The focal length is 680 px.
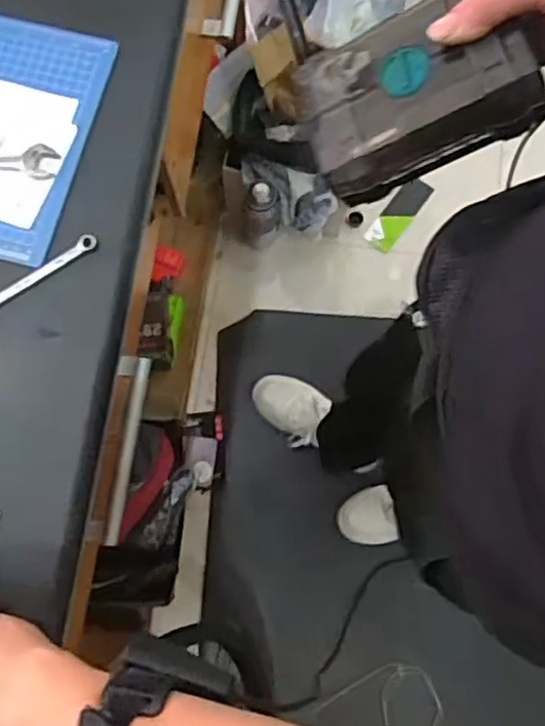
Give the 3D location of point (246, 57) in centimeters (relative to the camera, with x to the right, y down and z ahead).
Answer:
(-5.0, -59.5, 129.1)

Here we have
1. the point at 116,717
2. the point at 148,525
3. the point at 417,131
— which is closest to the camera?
the point at 116,717

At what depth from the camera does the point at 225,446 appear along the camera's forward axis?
1.435 metres

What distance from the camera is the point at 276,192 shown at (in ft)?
4.284

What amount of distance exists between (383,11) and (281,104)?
36.3 centimetres

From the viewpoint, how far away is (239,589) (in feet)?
4.327

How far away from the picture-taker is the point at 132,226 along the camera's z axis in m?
0.583

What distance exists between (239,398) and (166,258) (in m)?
0.335

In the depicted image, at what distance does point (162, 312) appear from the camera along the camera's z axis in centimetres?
123.9

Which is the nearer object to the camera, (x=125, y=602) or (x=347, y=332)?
(x=125, y=602)

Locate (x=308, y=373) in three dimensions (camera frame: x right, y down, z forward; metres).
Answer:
(0.077, 0.022, 1.462)

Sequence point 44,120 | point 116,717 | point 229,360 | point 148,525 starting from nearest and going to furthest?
point 116,717, point 44,120, point 148,525, point 229,360

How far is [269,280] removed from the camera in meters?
1.447

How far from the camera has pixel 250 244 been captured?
1427 mm

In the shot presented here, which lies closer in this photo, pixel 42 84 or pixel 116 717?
pixel 116 717

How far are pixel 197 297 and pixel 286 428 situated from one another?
31.7 cm

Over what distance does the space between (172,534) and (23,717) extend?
0.740 metres

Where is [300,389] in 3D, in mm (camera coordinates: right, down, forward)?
(55, 51, 1366)

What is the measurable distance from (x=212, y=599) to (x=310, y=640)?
19.4 cm

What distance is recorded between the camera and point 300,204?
1248 millimetres

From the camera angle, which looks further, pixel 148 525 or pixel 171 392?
pixel 171 392

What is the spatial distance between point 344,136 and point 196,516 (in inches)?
41.61

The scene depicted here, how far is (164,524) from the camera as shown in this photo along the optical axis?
1.086 metres
